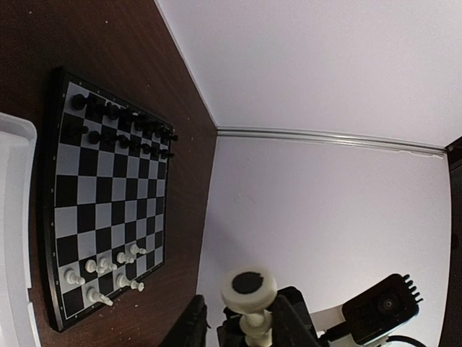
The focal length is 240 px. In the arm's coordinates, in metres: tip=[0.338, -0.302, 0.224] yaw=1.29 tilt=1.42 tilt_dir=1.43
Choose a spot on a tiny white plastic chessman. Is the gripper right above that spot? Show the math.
Tiny white plastic chessman: pixel (73, 278)
Going straight down, the gripper lands: left of the image
Gap right in the image ≈ 0.065 m
Gap up in the image ≈ -0.082 m
Image right, in the arm's axes = (cos(yaw), sin(yaw)) = (cos(1.29), sin(1.29)) = (0.277, 0.961)
Image up, in the arm's axes = (-sin(yaw), cos(yaw)) = (-0.961, 0.277)
Move = gap right × image right + gap up × image up = 0.065 × (0.277, 0.961) + (-0.082) × (-0.961, 0.277) = (0.097, 0.040) m
Target = tip + move = (0.338, -0.302) + (0.097, 0.040) = (0.435, -0.262) m
Distance to move = √(0.097² + 0.040²) = 0.105 m
Lined up (within 0.02 m)? 0.105 ≥ 0.02, so no
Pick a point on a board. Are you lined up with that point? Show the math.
Board: pixel (102, 202)
Going straight down, the gripper lands: left of the image
Gap right in the image ≈ 0.147 m
Gap up in the image ≈ -0.024 m
Image right, in the arm's axes = (cos(yaw), sin(yaw)) = (cos(1.29), sin(1.29)) = (0.277, 0.961)
Image up, in the arm's axes = (-sin(yaw), cos(yaw)) = (-0.961, 0.277)
Move = gap right × image right + gap up × image up = 0.147 × (0.277, 0.961) + (-0.024) × (-0.961, 0.277) = (0.064, 0.135) m
Target = tip + move = (0.338, -0.302) + (0.064, 0.135) = (0.402, -0.167) m
Distance to move = √(0.064² + 0.135²) = 0.149 m
Lined up (within 0.02 m)? 0.149 ≥ 0.02, so no
